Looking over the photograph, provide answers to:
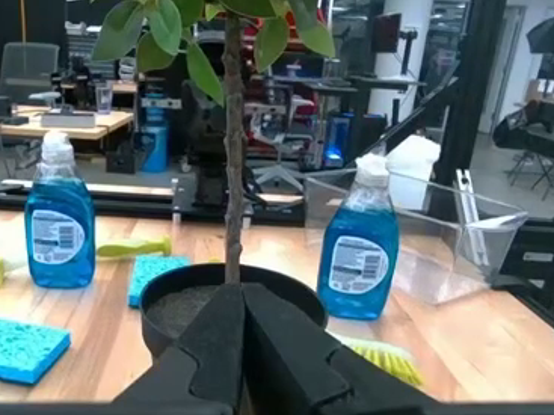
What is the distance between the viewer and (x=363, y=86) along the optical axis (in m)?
4.055

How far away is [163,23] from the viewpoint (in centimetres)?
20.4

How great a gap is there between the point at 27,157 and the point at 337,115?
8.279 ft

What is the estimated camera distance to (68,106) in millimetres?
2212

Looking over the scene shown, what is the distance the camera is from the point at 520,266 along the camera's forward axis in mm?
836

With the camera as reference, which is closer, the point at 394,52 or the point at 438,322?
the point at 438,322

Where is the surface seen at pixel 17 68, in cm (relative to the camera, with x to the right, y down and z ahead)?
(-189.5, -102.3, 335.4)

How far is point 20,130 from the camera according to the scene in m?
1.780

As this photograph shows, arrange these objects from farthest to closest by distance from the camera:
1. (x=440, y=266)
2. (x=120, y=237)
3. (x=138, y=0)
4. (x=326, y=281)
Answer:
(x=120, y=237) > (x=440, y=266) > (x=326, y=281) > (x=138, y=0)

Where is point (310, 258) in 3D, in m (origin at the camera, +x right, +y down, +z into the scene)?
(0.041, 0.068, 0.658)

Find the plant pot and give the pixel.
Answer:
(163, 320)

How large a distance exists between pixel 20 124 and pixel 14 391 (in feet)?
5.921

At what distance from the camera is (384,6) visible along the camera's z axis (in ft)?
13.791

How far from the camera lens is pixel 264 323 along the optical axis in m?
0.084

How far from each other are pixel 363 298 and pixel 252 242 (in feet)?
0.739

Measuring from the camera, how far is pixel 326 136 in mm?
4338

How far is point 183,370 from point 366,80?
13.651ft

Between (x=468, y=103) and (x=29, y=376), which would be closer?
(x=29, y=376)
